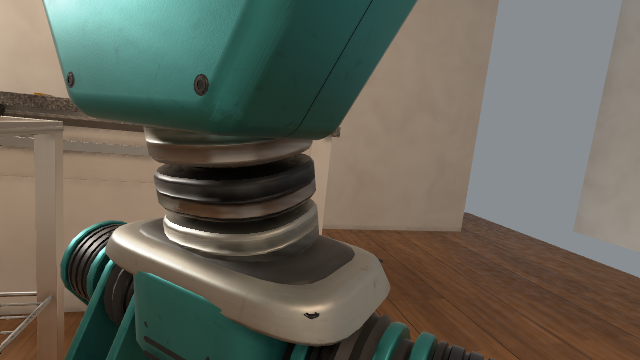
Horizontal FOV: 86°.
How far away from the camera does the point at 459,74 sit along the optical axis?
332.0cm

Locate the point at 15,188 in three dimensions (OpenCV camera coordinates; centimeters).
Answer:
(-123.3, 3.4, 139.0)

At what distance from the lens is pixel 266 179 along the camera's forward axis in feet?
0.671

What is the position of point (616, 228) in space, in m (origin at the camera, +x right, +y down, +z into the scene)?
(3.232, 0.529, 3.742)

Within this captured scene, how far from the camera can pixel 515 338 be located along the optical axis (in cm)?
167.8

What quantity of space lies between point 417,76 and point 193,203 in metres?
3.302

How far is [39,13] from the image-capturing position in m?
2.375

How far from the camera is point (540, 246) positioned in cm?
337.2

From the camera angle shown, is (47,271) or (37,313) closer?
(37,313)

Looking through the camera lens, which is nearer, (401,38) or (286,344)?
(286,344)

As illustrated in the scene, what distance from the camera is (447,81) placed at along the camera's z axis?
329.8cm

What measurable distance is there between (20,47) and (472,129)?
12.446 ft

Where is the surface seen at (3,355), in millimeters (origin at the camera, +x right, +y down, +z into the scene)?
(-1129, 626, 1225)

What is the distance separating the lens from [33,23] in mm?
2376

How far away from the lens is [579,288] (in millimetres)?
2399

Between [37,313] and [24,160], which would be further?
[24,160]

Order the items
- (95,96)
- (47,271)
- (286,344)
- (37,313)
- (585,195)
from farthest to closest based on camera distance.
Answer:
(585,195) → (47,271) → (37,313) → (286,344) → (95,96)

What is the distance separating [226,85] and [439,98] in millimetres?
3463

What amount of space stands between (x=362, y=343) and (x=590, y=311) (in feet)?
8.341

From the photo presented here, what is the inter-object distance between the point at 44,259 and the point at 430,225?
3232 millimetres

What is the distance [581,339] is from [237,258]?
2180mm

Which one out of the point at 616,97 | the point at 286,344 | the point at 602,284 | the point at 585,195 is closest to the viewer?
the point at 286,344

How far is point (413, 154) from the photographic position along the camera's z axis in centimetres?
333.0
